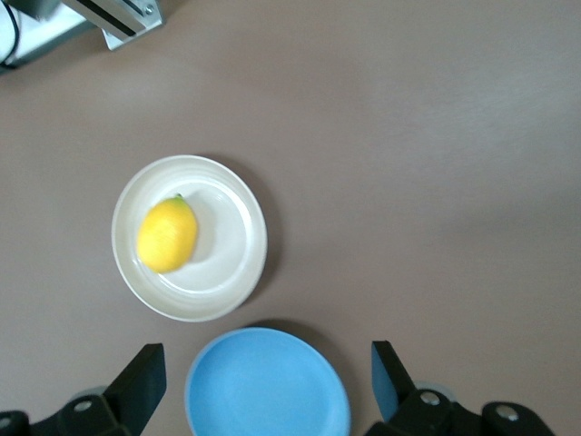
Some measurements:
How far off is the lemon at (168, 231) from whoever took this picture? 37.8 centimetres
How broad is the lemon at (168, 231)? 7.7 centimetres
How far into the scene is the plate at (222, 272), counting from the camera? 42.6 centimetres
